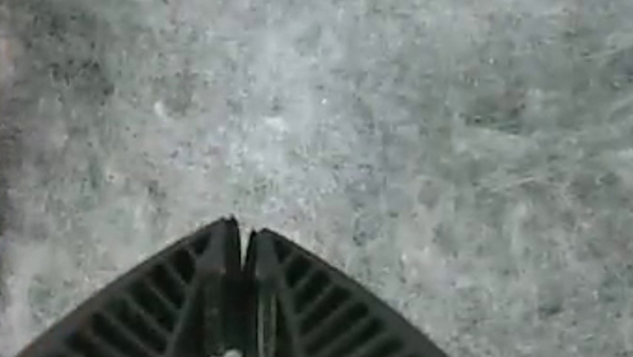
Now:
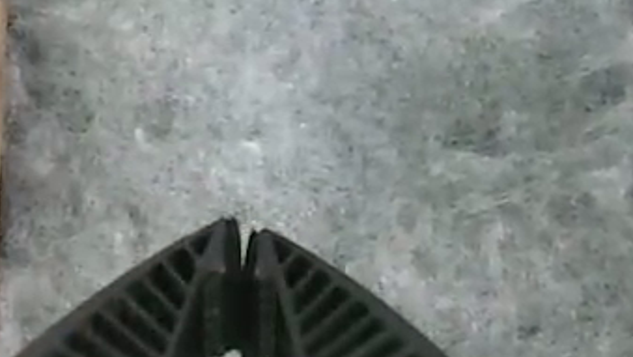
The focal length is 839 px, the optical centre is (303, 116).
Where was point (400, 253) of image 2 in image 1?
[421, 230]
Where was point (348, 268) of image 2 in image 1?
[367, 248]
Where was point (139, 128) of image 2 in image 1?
[158, 101]
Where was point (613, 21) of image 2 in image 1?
out of view
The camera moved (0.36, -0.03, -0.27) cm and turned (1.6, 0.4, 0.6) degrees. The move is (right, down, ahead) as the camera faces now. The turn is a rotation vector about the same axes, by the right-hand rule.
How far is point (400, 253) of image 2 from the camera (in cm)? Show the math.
Match in image 1: (421, 230)
Lens distortion: small
Corrected for the turn = (421, 230) rotated by (-1.6, -0.4, -0.6) degrees = (417, 253)
Parallax in x = 417 − 400 = 17 px
Pixels from centre = 417 − 303 = 114 px
Depth = (focal length × move right − pixels from centre × move ahead) / parallax = (839 × 0.36 − 114 × (-0.27)) / 17 = (302.04 − (-30.78)) / 17 = 332.82 / 17 = 19.6 cm
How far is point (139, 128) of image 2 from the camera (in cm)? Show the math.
Match in image 1: (158, 101)
Lens distortion: small
Corrected for the turn = (158, 101) rotated by (-1.6, -0.4, -0.6) degrees = (152, 126)
Parallax in x = 152 − 139 = 13 px
Pixels from centre = 152 − 303 = -151 px
Depth = (focal length × move right − pixels from centre × move ahead) / parallax = (839 × 0.36 − (-151) × (-0.27)) / 13 = (302.04 − 40.77) / 13 = 261.27 / 13 = 20.1 cm
